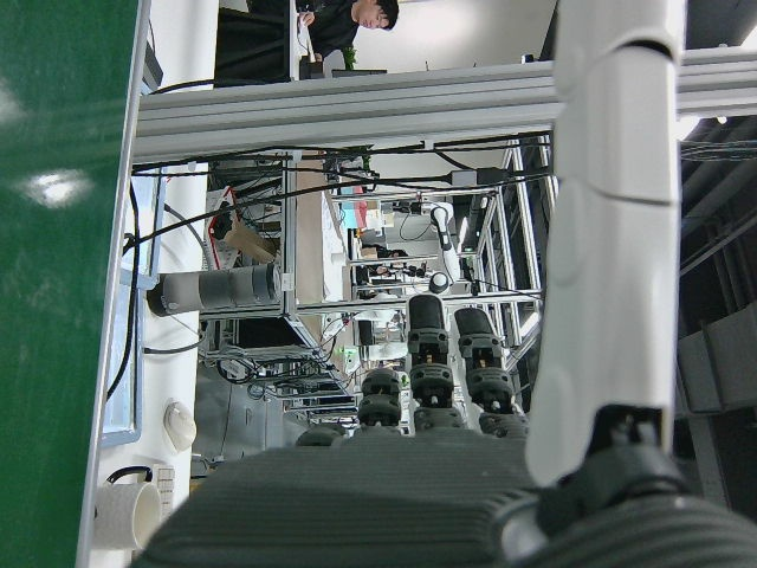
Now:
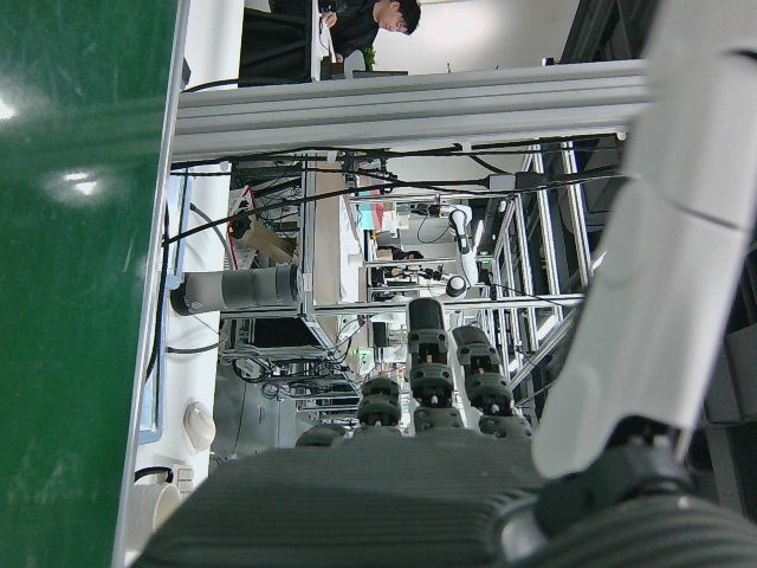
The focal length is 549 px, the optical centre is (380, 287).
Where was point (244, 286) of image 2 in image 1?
[221, 286]
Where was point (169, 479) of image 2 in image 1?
[148, 479]
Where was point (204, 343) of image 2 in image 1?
[183, 344]
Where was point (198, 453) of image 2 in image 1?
[179, 453]
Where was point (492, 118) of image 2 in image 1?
[454, 116]
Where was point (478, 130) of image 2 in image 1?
[440, 128]
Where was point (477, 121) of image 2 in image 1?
[439, 118]
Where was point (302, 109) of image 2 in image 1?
[267, 109]
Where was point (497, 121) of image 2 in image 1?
[458, 118]
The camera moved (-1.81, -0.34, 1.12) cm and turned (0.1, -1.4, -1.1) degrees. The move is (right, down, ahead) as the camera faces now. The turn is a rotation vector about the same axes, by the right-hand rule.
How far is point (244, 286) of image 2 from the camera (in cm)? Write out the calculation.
In image 1: (221, 286)
Lens distortion: small
Without the rotation = (221, 286) rotated by (-0.1, 1.4, 1.1) degrees = (235, 284)
Parallax in x = 235 − 244 = -9 px, too small to triangulate
Depth ≈ 98.0 cm
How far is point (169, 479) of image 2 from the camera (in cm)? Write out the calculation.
In image 1: (148, 479)
Lens distortion: small
Without the rotation = (148, 479) rotated by (-0.1, 1.4, 1.1) degrees = (160, 474)
Parallax in x = 160 − 169 = -9 px, too small to triangulate
Depth ≈ 79.2 cm
